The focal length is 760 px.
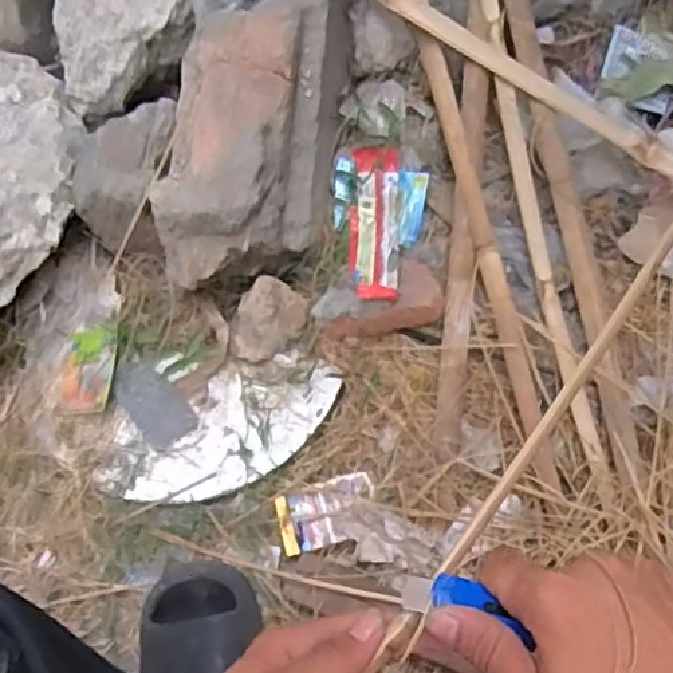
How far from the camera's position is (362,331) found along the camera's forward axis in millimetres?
871

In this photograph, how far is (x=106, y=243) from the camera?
91.6 centimetres

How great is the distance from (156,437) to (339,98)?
1.483ft

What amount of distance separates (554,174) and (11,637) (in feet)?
2.358

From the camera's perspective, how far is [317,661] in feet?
1.004

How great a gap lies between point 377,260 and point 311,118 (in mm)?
163

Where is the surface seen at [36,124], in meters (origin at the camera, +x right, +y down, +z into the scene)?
(-0.320, -0.220, 0.902)

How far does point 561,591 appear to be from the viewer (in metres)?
0.287

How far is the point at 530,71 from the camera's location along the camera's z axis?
90.1cm

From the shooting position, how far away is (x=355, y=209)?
91.2 centimetres

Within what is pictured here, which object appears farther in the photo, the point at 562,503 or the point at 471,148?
the point at 471,148

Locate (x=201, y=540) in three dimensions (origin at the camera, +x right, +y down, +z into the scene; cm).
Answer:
(-14.3, 22.2, 80.4)

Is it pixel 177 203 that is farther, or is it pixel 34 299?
pixel 34 299

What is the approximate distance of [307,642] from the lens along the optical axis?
0.323 meters

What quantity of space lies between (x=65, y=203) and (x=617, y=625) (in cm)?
74.7

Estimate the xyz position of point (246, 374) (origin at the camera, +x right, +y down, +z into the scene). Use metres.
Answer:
(-0.100, 0.049, 0.879)

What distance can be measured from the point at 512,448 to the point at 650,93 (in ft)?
1.557

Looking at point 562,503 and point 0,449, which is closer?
point 562,503

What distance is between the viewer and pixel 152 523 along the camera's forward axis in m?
0.819

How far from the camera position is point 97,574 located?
0.808m

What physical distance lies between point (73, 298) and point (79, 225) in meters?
0.087
